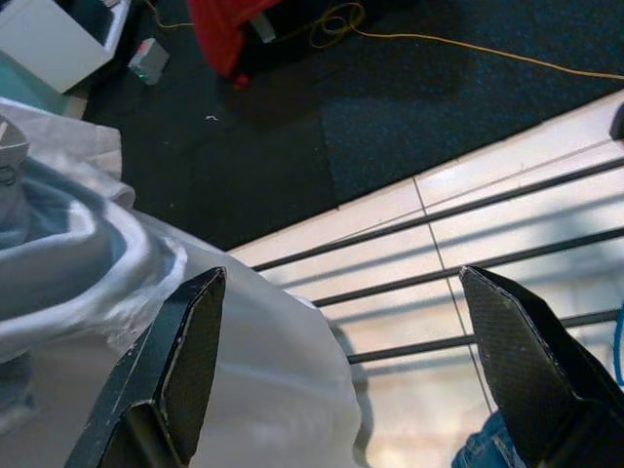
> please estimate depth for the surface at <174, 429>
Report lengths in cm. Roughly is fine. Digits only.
7
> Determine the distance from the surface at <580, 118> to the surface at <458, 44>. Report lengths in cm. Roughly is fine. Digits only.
36
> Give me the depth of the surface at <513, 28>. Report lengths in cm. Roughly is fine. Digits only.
90
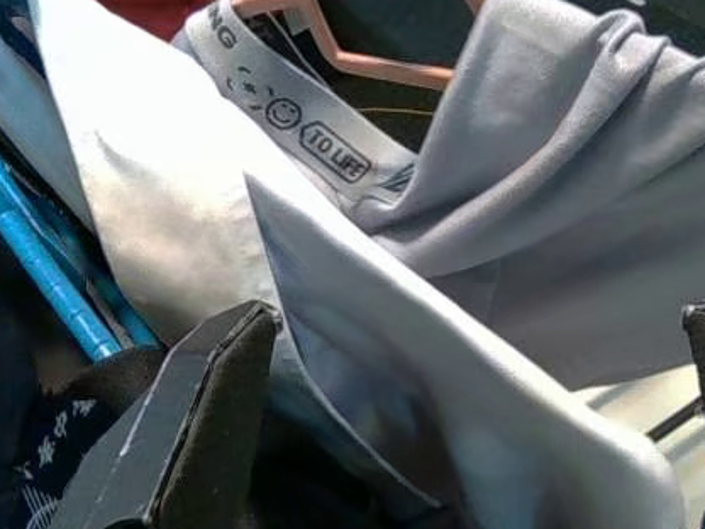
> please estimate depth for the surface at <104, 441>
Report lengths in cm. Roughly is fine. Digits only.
8
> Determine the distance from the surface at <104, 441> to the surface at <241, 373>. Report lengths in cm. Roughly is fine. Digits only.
2
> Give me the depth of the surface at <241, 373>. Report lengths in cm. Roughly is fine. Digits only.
10
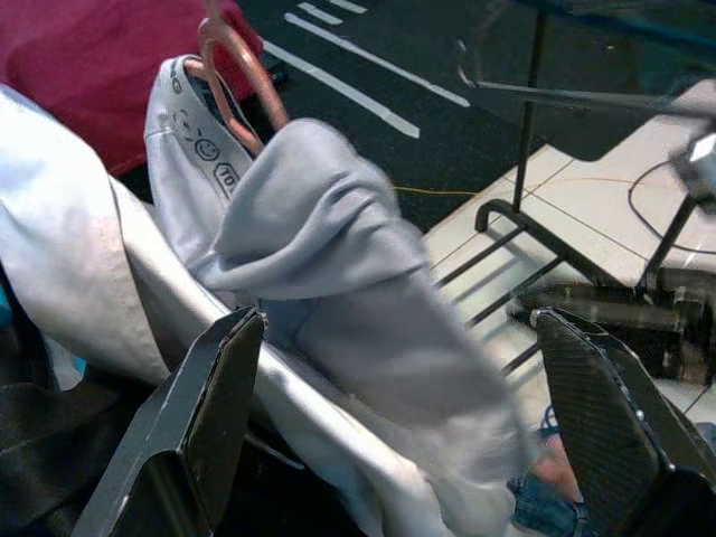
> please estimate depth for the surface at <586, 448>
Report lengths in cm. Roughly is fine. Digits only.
8
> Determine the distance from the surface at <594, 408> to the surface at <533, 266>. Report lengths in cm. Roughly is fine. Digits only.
95
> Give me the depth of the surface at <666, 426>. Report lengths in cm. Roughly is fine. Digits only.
7
